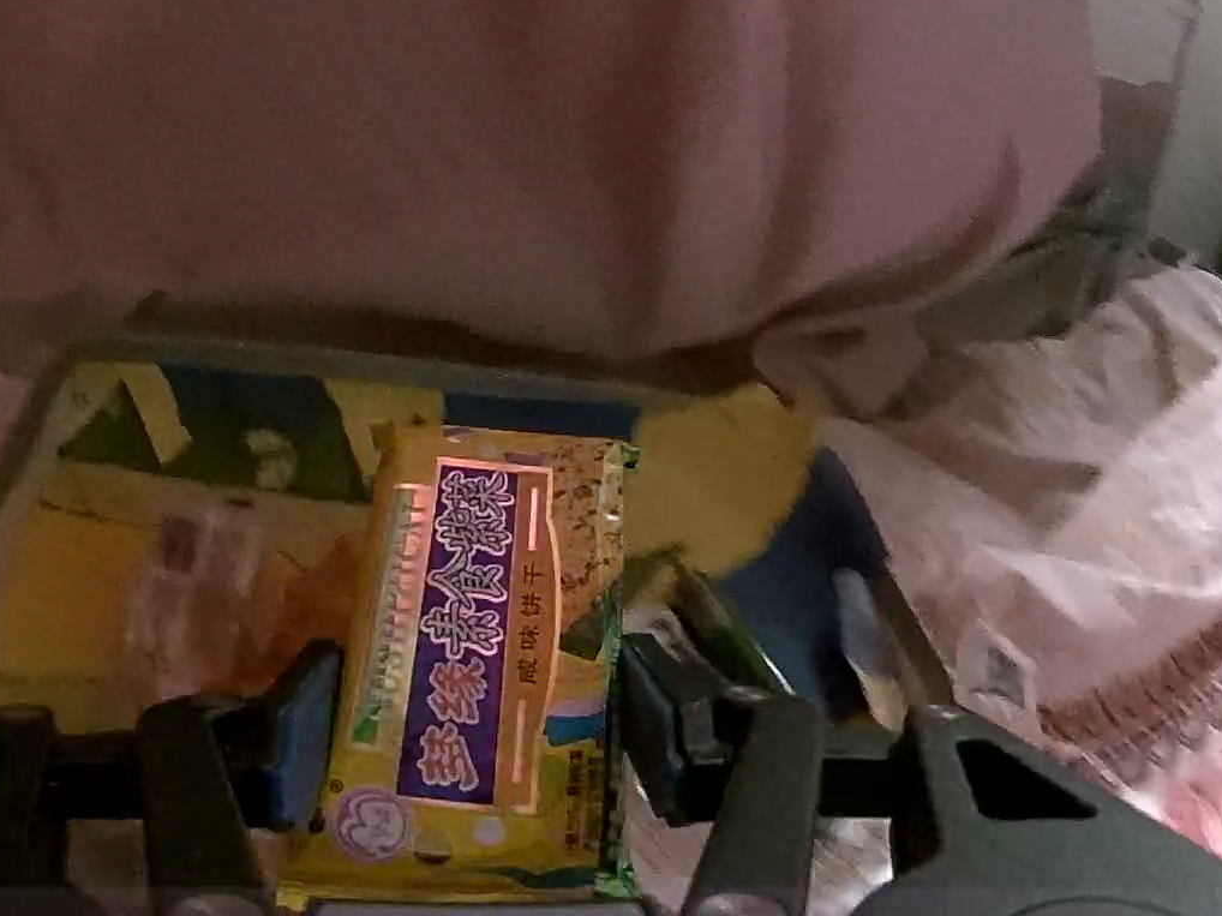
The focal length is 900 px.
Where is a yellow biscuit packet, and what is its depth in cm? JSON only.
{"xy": [466, 783], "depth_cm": 12.8}
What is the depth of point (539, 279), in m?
0.49
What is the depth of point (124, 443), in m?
0.37
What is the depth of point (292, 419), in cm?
39.5
